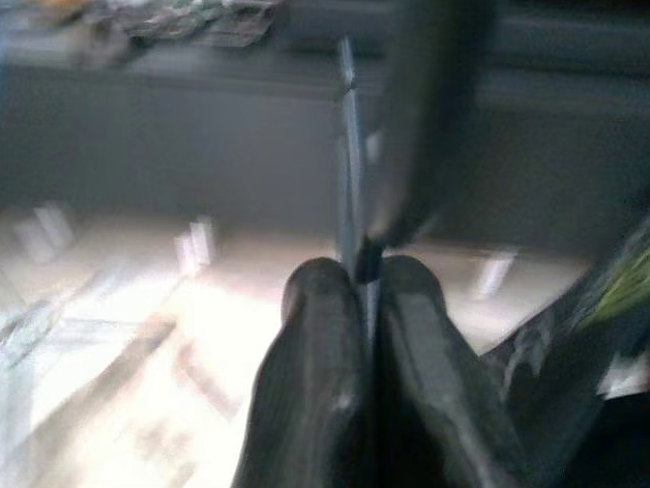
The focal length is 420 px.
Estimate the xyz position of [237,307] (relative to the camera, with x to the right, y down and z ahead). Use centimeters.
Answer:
(-19.0, 13.8, 92.3)

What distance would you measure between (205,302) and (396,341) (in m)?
0.909

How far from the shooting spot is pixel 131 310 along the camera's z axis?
900 millimetres

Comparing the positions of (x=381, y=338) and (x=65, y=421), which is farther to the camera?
(x=65, y=421)

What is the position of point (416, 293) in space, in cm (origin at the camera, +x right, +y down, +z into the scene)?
(1.6, 0.9, 7.5)

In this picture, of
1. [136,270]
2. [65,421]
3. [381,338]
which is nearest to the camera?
[381,338]

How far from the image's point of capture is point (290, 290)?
8.5 centimetres

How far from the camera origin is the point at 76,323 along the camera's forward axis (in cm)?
86.9

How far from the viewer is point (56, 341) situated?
0.840 metres

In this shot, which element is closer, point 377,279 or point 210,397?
point 377,279

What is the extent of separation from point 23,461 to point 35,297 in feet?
1.137

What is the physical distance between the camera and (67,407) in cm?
75.5

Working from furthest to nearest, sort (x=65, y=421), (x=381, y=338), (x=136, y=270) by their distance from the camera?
(x=136, y=270), (x=65, y=421), (x=381, y=338)

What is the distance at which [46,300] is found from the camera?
902 mm

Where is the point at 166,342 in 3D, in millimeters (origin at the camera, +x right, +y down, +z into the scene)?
(-322, 200, 855)

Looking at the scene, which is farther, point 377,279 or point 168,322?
point 168,322

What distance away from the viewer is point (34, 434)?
0.722 meters

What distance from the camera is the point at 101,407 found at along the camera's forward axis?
0.759m

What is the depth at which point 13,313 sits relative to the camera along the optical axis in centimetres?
87.8

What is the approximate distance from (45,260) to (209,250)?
37.2 cm

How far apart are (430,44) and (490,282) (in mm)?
986

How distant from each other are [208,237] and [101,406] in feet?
1.455

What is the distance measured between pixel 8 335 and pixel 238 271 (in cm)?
47.0
